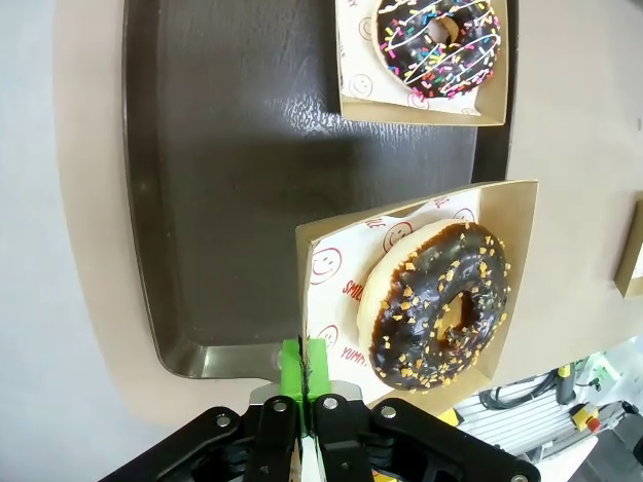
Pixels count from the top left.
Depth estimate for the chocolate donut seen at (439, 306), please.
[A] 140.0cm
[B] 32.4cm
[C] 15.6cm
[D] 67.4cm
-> [C]
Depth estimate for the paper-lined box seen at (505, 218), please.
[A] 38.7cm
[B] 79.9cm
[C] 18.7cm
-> [C]
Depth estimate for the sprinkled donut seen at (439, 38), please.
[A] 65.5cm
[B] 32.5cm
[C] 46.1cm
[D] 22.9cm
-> [D]
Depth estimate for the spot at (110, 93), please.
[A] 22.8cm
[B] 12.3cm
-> [A]
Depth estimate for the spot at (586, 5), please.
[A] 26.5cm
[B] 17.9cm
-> [A]
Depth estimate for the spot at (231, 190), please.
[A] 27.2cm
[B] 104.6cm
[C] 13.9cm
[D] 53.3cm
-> [A]
